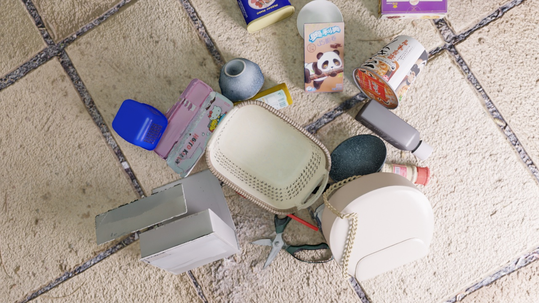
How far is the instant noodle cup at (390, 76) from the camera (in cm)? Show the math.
Endpoints: (410, 36), (369, 98)
Actual span ≈ 16.0 cm
Apparent span = √((410 − 369)² + (98 − 36)²) = 74 px
Focal length ≈ 390 px
Distance from the camera = focal length × actual span / apparent span = 390 × 16.0 / 74 = 84.3 cm
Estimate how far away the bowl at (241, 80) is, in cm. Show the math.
Endpoints: (218, 80), (264, 80)
Actual span ≈ 10.3 cm
Apparent span = 264 − 218 = 46 px
Distance from the camera = focal length × actual span / apparent span = 390 × 10.3 / 46 = 87.3 cm
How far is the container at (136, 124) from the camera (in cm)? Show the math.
Endpoints: (117, 111), (162, 135)
Actual span ≈ 11.6 cm
Apparent span = √((162 − 117)² + (135 − 111)²) = 51 px
Distance from the camera = focal length × actual span / apparent span = 390 × 11.6 / 51 = 88.7 cm
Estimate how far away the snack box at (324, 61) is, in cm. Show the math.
Endpoints: (324, 22), (324, 92)
Actual span ≈ 15.5 cm
Apparent span = 92 − 22 = 70 px
Distance from the camera = focal length × actual span / apparent span = 390 × 15.5 / 70 = 86.4 cm
